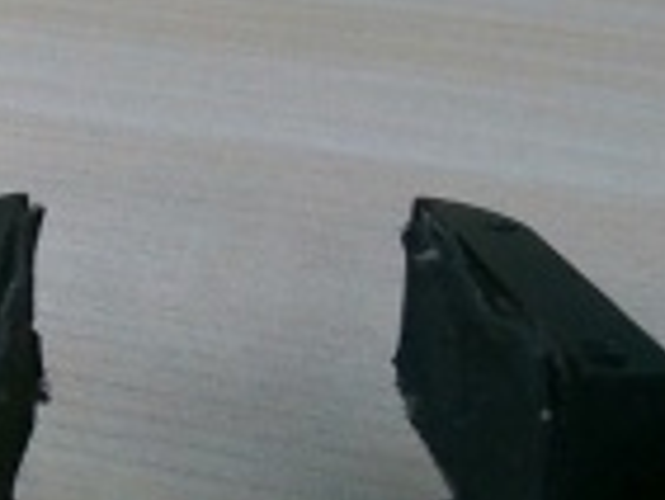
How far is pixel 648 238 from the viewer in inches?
6.02

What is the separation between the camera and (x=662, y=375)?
2.89 inches

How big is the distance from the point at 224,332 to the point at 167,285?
0.011m

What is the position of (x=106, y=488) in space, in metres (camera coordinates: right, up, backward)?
(-0.030, -0.032, -0.135)

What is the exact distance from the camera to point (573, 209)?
15.5cm

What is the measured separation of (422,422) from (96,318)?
65 mm

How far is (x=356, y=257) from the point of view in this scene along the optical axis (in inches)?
5.96

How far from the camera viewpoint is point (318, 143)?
16.0 cm

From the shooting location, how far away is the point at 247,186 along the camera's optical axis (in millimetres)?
157

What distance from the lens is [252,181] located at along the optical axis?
0.157 meters

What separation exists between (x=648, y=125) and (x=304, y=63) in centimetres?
5.2

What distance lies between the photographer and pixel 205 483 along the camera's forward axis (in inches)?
5.35

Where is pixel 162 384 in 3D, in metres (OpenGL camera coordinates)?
(-0.024, -0.019, -0.142)

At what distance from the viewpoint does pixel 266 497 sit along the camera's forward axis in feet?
0.444

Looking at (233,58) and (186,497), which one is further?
(233,58)

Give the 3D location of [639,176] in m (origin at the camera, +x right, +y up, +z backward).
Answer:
(0.042, 0.011, -0.157)

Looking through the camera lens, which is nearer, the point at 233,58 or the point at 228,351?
the point at 228,351

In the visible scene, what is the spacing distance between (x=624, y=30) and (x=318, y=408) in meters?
0.078

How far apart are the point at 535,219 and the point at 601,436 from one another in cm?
8.3

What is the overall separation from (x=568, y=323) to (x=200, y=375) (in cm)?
7.4
